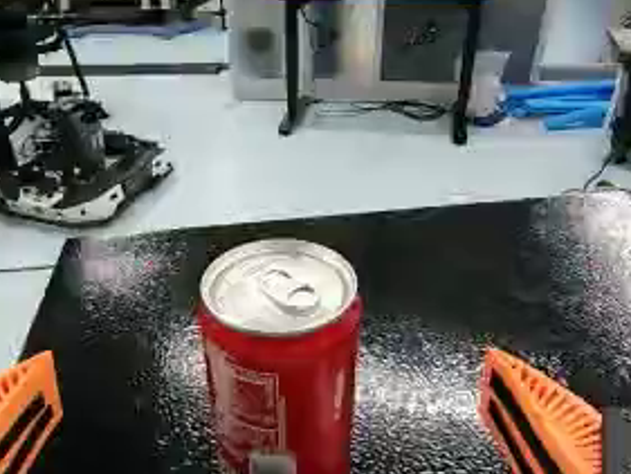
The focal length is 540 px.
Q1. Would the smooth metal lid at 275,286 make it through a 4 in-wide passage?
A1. yes

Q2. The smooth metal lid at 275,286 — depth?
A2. That's 18.7 cm.

